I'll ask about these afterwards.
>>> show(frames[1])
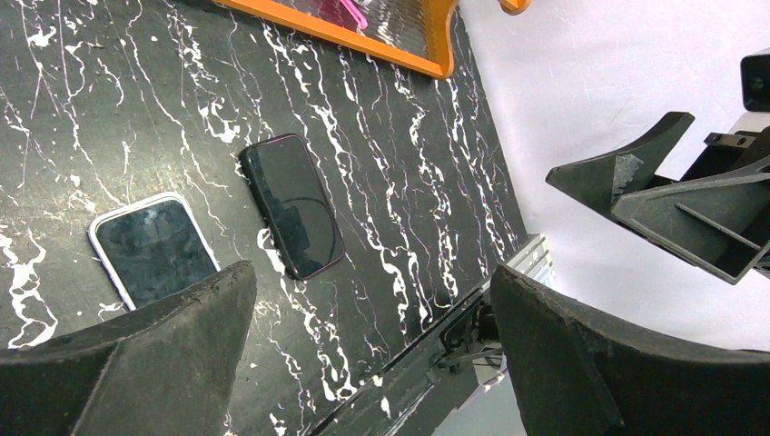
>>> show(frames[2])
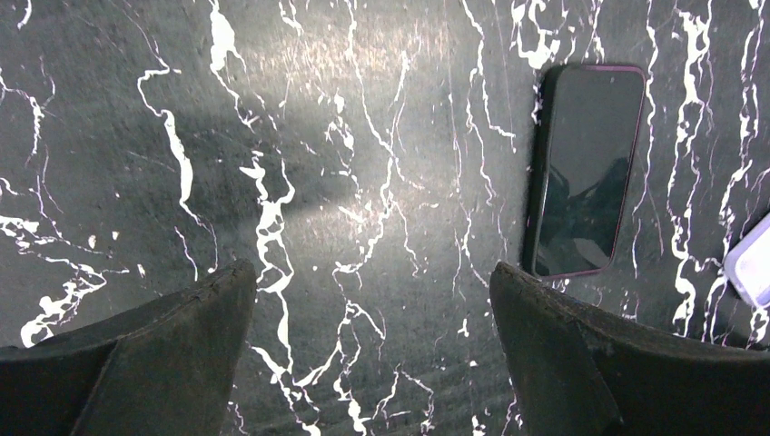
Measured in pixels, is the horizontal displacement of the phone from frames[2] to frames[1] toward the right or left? left
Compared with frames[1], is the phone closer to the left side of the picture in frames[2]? no
